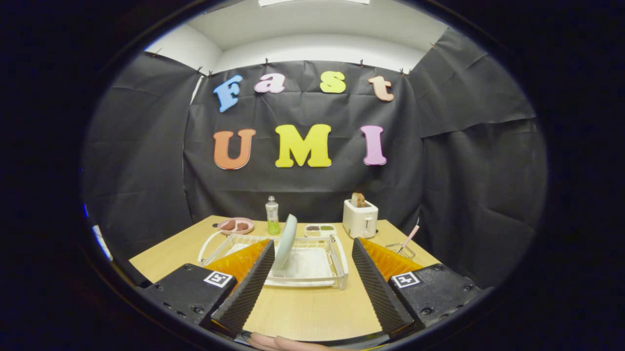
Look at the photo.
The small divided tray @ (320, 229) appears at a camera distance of 30.1in.
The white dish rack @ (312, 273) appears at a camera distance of 16.3in.
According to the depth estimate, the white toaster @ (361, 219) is 26.1in from the camera.
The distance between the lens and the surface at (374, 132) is 39.5in.
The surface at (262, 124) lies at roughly 38.2in from the camera.
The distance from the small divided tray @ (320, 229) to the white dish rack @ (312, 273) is 14.0in.
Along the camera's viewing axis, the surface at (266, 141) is 38.6in out.
